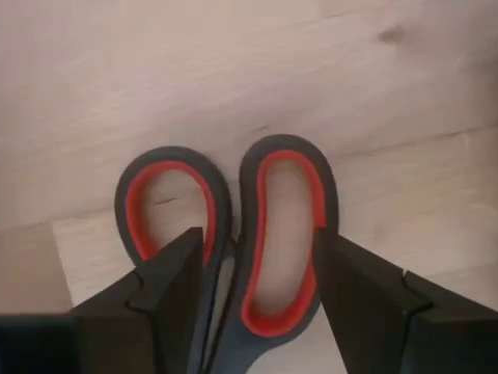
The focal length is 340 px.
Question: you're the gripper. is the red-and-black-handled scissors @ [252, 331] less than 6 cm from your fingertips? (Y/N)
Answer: Y

